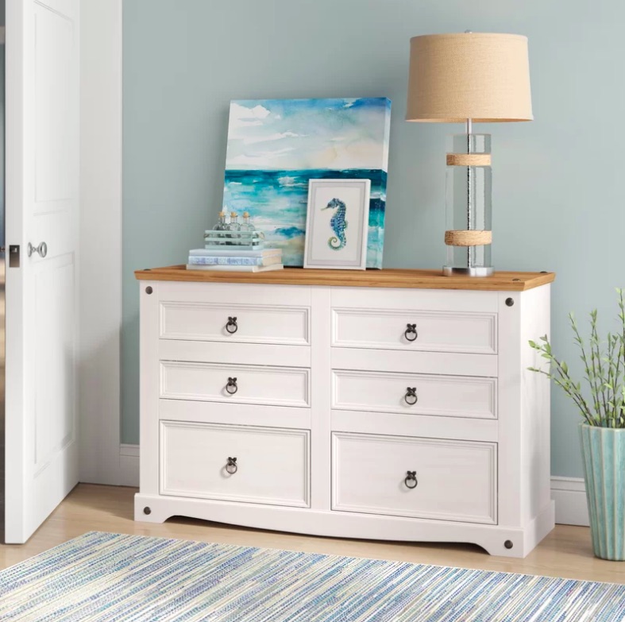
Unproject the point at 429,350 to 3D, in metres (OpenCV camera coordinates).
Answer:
(0.36, 0.12, 2.96)

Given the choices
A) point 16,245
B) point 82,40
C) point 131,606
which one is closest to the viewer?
point 131,606

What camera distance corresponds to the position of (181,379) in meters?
3.23

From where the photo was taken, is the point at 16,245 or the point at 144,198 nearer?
the point at 16,245

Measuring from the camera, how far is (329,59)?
136 inches

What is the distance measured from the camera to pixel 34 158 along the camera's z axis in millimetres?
3174

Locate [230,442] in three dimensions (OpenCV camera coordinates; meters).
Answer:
(-0.27, 0.43, 3.19)

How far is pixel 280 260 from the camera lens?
342cm

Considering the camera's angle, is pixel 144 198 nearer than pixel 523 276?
No

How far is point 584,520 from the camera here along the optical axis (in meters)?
3.29

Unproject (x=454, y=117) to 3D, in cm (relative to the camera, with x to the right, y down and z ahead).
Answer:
(44, -60, 296)

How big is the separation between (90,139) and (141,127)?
0.21 metres

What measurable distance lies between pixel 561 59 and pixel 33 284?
190 centimetres

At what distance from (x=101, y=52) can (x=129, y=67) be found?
0.12 m

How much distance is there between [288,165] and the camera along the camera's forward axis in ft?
11.4

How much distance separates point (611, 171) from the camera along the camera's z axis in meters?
3.19

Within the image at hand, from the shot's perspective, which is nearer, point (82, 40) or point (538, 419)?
point (538, 419)

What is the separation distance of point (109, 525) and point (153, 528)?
163 mm

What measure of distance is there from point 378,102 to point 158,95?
878mm

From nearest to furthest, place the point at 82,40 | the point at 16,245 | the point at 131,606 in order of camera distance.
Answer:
1. the point at 131,606
2. the point at 16,245
3. the point at 82,40

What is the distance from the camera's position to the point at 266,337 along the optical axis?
3123 mm

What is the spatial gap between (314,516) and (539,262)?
114 cm

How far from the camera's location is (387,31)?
3.39m
